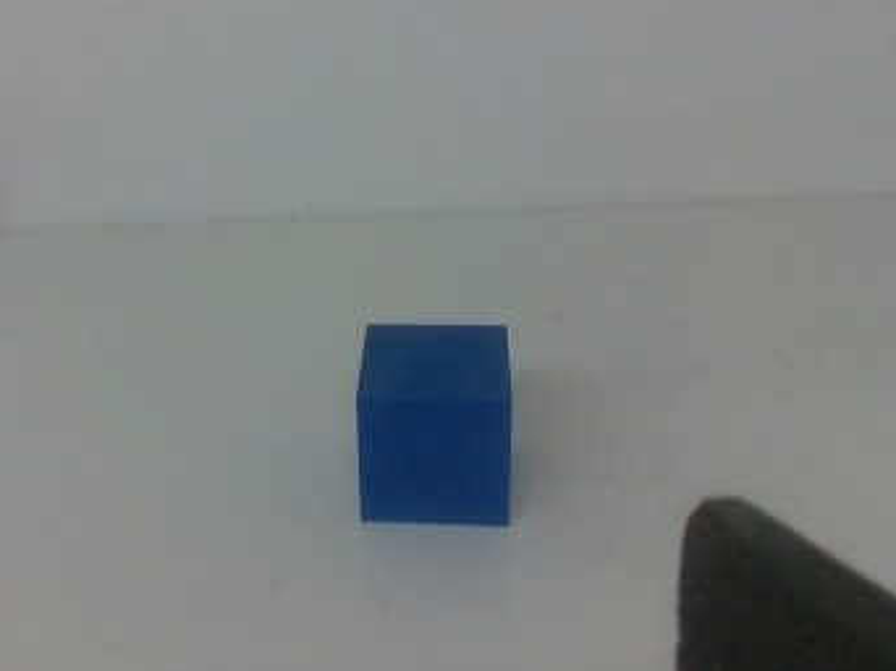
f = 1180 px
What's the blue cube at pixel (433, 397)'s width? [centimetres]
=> about 4.9 centimetres
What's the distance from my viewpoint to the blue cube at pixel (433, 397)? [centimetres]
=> about 38.5 centimetres
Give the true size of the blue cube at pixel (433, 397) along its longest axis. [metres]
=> about 0.069 metres
